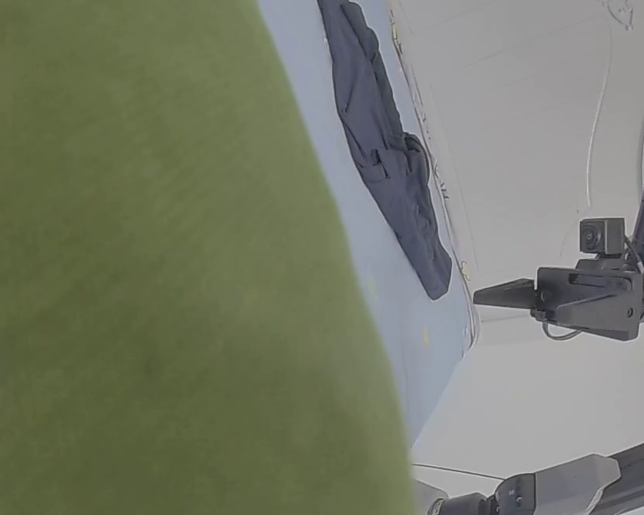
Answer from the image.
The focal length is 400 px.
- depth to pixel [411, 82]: 0.990 m
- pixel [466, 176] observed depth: 0.991 m
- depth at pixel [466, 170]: 0.987 m
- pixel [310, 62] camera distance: 0.495 m
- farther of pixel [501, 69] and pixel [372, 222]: Pixel [501, 69]
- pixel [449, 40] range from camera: 0.948 m
